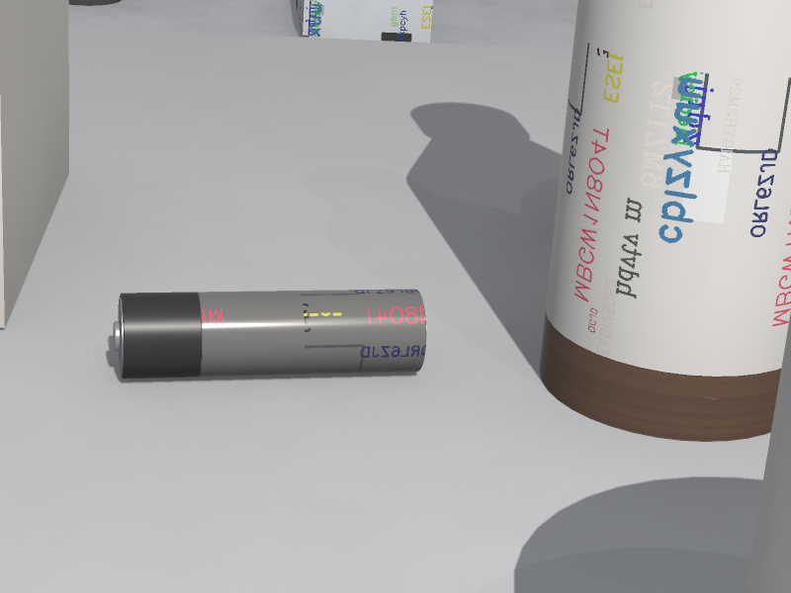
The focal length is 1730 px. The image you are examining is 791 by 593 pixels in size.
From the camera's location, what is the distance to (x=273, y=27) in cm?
130.8

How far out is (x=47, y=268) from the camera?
42.6 centimetres

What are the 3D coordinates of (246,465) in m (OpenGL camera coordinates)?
(-0.029, -0.033, -0.337)

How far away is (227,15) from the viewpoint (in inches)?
52.53

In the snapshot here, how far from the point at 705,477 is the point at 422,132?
236 mm

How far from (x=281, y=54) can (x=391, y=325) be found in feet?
0.943

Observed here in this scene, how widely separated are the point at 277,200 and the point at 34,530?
0.631ft

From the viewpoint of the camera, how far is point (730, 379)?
355 mm

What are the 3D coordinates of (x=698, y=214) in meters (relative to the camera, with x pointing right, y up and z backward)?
(0.060, 0.016, -0.341)

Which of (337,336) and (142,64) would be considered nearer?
(337,336)

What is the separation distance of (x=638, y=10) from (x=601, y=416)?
86 millimetres

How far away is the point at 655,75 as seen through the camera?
335 millimetres

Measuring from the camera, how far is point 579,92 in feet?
1.159

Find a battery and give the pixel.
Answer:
(269, 333)

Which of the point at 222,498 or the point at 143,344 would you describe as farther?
the point at 143,344

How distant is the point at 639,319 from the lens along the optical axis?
353 millimetres

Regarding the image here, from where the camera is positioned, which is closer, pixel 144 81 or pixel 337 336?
pixel 337 336

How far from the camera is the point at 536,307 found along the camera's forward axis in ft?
1.387
